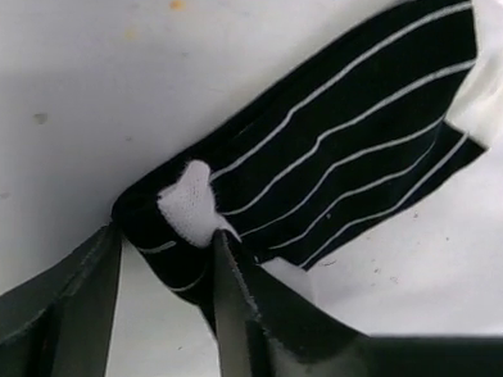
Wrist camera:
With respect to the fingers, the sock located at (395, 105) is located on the right.
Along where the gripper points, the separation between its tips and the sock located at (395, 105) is 4.4 centimeters.
